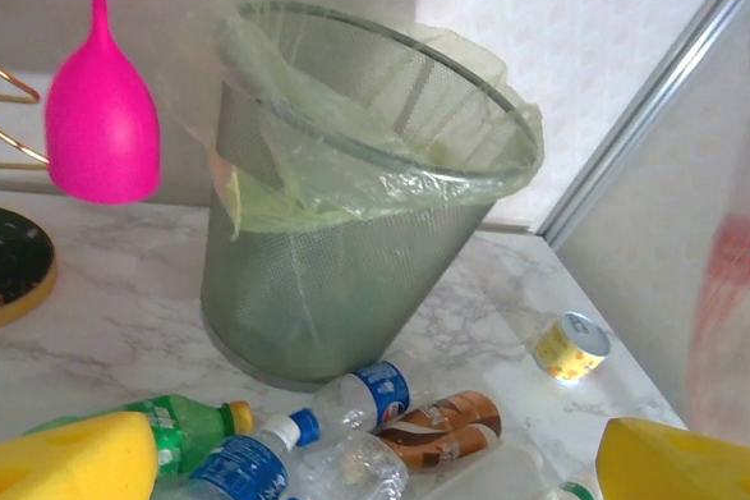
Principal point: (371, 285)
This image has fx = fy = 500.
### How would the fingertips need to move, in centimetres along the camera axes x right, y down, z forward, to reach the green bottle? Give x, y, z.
(-13.8, 7.7, 28.0)

